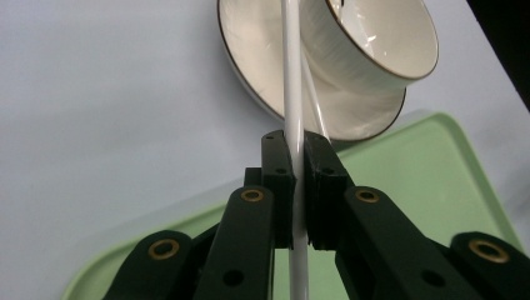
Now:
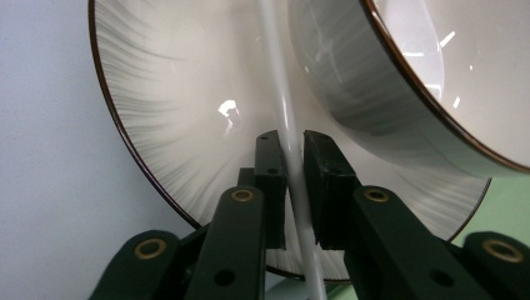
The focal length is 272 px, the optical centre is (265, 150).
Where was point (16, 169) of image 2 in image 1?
[165, 78]
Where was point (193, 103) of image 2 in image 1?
[248, 59]
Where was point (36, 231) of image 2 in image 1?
[174, 108]
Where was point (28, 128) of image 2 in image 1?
[170, 61]
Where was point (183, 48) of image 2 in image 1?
[244, 34]
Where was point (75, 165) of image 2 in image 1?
[191, 81]
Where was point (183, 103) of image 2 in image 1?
[244, 58]
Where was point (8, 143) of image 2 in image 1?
[162, 66]
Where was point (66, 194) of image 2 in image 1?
[187, 93]
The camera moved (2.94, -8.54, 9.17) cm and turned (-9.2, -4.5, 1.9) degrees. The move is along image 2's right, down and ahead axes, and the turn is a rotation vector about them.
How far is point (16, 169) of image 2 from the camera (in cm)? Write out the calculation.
In image 1: (165, 78)
Lens distortion: small
Corrected for the turn = (165, 78) rotated by (9.2, 4.5, -1.9) degrees = (181, 35)
Disparity in x = 181 - 16 = 165 px
Pixels from centre = 181 - 265 = -84 px
Depth = (focal length · move right - pixels from centre · move ahead) / disparity = (272 · 2.94 - (-84) · 9.17) / 165 = (799.68 - (-770.28)) / 165 = 1569.96 / 165 = 9.5 cm
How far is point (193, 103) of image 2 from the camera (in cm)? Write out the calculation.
In image 1: (248, 59)
Lens distortion: small
Corrected for the turn = (248, 59) rotated by (9.2, 4.5, -1.9) degrees = (265, 8)
Disparity in y = 8 - 103 = -95 px
Pixels from centre = 8 - 150 = -142 px
Depth = (focal length · move down - pixels from centre · move ahead) / disparity = (272 · (-8.54) - (-142) · 9.17) / (-95) = (-2322.88 - (-1302.14)) / (-95) = -1020.74 / (-95) = 10.7 cm
